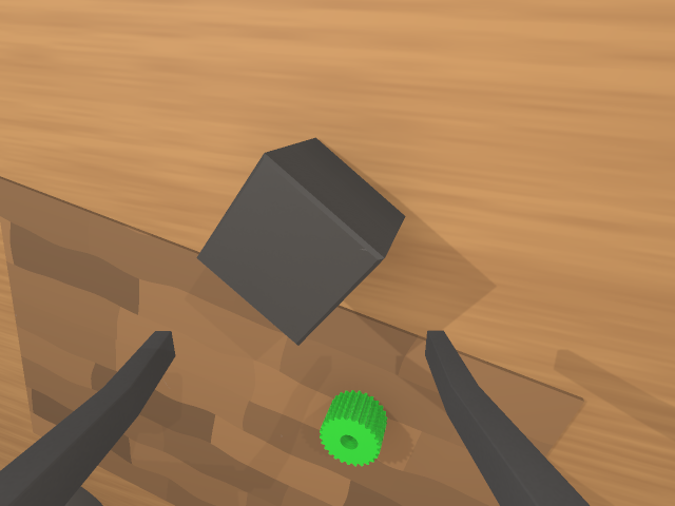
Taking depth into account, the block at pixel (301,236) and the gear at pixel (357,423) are 11.6 cm apart.
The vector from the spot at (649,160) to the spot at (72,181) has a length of 28.4 cm.
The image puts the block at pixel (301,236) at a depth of 13.7 cm.
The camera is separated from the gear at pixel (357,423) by 20.2 cm.
